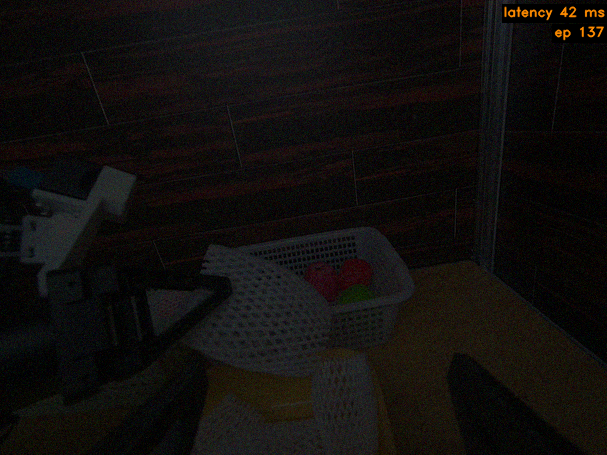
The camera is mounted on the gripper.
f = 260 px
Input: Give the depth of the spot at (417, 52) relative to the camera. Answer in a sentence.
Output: I'd estimate 46.4 cm.
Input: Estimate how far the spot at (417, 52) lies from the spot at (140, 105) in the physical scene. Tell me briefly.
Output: Straight line: 53.3 cm.
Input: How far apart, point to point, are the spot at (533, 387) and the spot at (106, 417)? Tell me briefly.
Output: Approximately 56.6 cm.
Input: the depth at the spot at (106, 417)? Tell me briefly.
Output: Depth: 38.4 cm.
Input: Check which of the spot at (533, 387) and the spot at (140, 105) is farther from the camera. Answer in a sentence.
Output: The spot at (140, 105) is the farther one.
